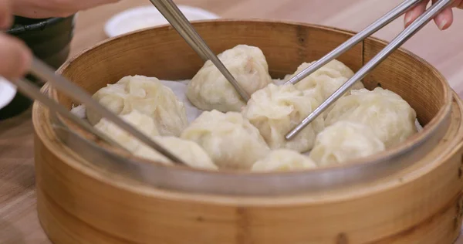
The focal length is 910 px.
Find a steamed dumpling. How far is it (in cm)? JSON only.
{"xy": [143, 103], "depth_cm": 54.2}
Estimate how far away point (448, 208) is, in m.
0.469
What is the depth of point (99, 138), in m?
0.448
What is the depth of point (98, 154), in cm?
44.1
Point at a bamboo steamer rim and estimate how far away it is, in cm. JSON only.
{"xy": [233, 198], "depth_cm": 41.9}
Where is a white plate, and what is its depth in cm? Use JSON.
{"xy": [149, 19], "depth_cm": 75.2}
